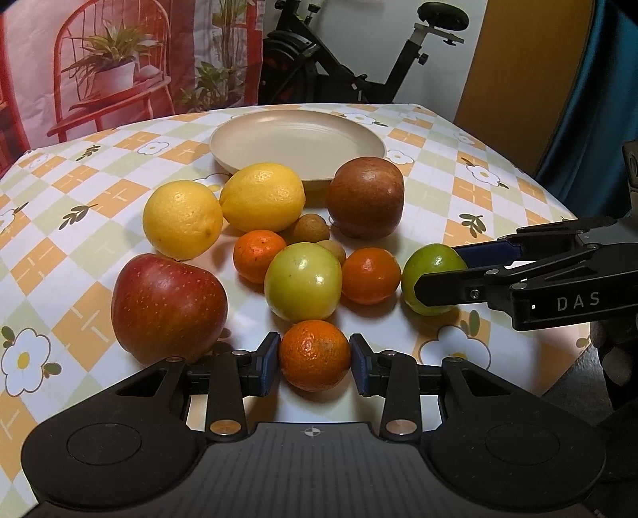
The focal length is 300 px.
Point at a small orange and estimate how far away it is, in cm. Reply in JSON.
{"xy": [314, 355], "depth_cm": 13.3}
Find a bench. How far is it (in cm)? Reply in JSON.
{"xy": [79, 246], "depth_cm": 20.5}
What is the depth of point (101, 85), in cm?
55.6
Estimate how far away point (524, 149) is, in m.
0.693
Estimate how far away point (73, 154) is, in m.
0.322
